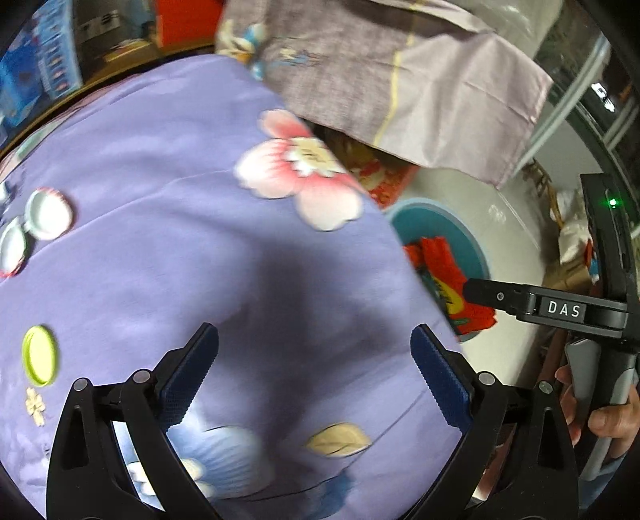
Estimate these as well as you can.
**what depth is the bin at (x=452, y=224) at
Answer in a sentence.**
It's about 387 mm away.

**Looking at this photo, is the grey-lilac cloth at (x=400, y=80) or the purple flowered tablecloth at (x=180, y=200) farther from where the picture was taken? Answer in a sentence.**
The grey-lilac cloth is farther.

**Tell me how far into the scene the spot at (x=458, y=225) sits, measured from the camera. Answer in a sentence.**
Its depth is about 382 mm.

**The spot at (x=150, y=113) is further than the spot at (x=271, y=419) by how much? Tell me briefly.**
88 mm behind.

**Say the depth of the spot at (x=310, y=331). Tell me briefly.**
Maybe 179 mm.

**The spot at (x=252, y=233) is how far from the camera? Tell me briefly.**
Estimated at 203 mm.

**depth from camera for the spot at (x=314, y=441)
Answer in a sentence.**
The spot at (x=314, y=441) sits about 142 mm away.

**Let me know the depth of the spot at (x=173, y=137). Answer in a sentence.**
It's 226 mm away.

